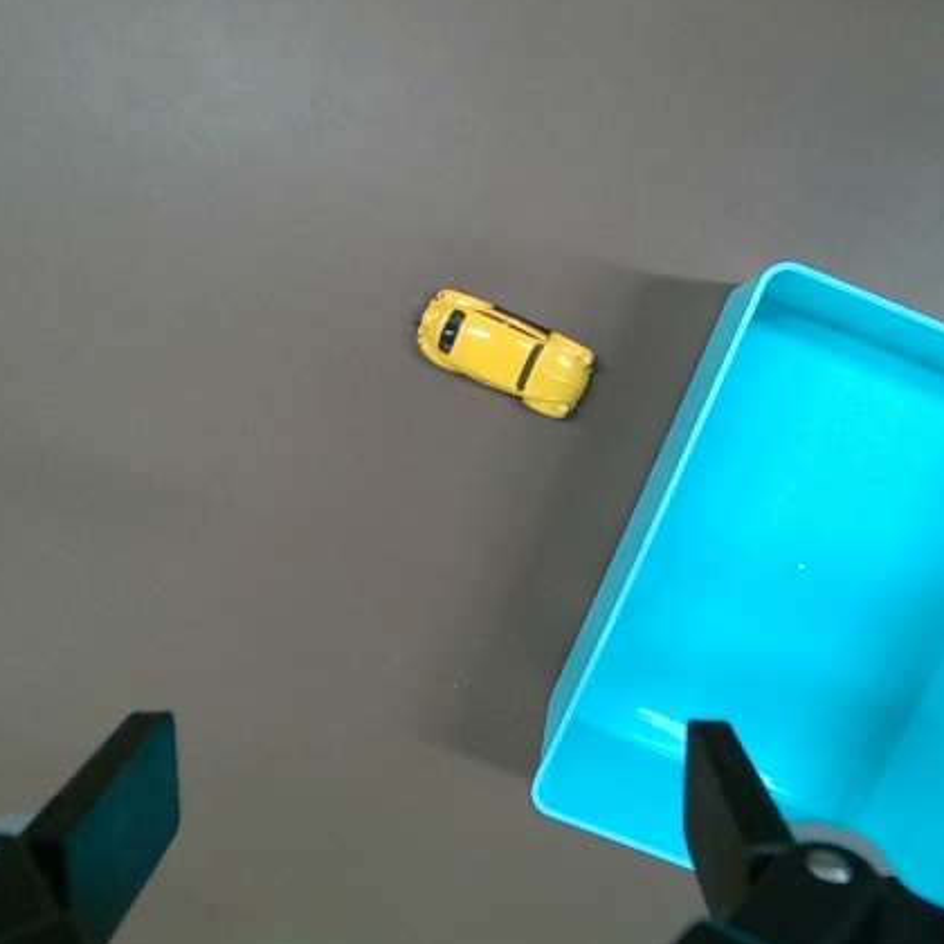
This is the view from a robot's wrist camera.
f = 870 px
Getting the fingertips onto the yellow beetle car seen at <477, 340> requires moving 0 cm to the right, 7 cm up and 35 cm forward.
